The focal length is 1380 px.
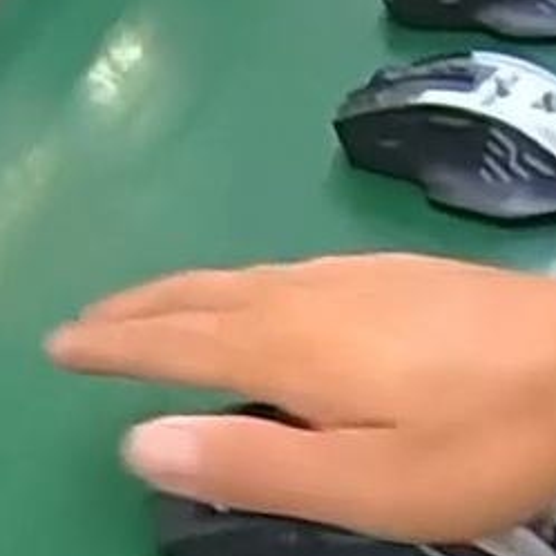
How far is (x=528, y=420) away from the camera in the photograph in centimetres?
30.2

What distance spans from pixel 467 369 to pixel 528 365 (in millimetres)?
13

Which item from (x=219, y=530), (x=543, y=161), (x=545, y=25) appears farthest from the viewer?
(x=545, y=25)

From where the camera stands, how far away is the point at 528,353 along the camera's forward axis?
30.4 cm

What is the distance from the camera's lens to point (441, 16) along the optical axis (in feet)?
2.097

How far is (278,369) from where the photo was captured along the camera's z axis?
328 millimetres

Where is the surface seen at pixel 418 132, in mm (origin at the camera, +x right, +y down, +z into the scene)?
(52, -54, 514)

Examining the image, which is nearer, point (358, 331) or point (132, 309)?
point (358, 331)

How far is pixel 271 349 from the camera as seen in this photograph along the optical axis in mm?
331

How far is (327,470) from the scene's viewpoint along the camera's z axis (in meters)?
0.310

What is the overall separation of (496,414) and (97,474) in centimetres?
21.4

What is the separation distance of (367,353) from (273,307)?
34 mm

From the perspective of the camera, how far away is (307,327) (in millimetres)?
326

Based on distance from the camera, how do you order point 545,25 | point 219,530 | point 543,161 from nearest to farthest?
point 219,530
point 543,161
point 545,25

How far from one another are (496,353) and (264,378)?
5.8 centimetres

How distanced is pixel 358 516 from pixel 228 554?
48mm

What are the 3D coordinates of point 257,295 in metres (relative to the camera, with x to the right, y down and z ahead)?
(-0.005, 0.005, 0.345)

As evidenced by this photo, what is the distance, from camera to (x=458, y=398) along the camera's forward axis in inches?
11.92

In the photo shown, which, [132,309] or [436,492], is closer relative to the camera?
[436,492]

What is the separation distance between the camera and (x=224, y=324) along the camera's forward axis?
0.344m

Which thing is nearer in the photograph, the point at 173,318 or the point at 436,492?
the point at 436,492

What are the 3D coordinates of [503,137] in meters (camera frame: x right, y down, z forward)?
(0.081, -0.051, 0.499)

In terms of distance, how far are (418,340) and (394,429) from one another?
21mm
